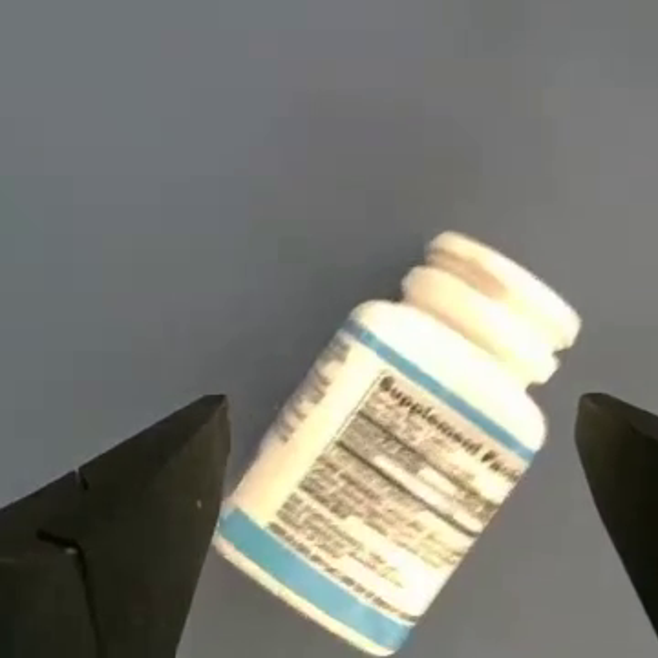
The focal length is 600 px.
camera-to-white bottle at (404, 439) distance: 0.11 metres
